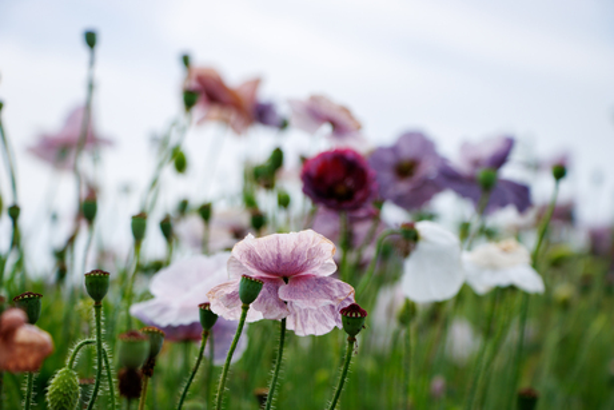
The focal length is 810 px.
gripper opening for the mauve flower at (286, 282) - 5.9 centimetres
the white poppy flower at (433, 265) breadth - 4.9 centimetres
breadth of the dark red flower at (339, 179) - 5.3 centimetres
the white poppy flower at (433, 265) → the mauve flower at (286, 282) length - 14.3 centimetres
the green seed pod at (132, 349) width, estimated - 1.4 centimetres
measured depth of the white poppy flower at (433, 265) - 50.8 centimetres
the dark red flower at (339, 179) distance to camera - 55.6 centimetres
